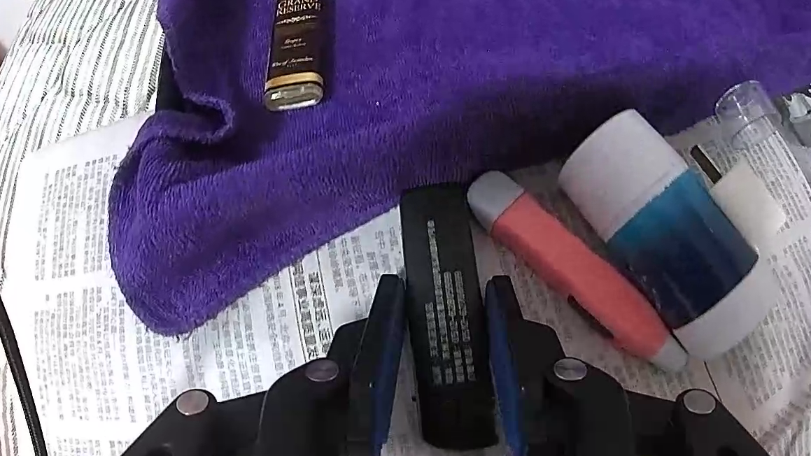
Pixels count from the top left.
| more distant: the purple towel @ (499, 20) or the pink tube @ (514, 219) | purple towel |
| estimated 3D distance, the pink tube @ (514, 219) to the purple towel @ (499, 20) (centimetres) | 9 |
